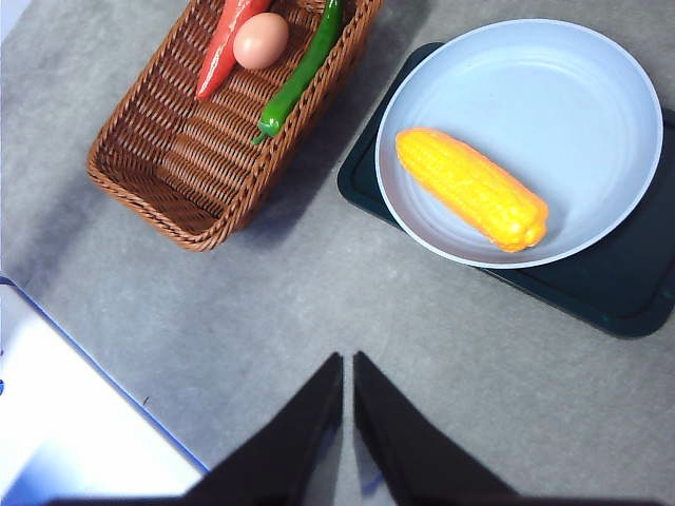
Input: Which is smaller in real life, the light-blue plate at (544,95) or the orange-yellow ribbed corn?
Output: orange-yellow ribbed corn
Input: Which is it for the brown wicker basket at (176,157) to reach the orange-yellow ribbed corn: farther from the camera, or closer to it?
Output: closer
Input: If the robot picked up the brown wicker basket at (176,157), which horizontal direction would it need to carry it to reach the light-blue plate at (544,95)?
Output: right
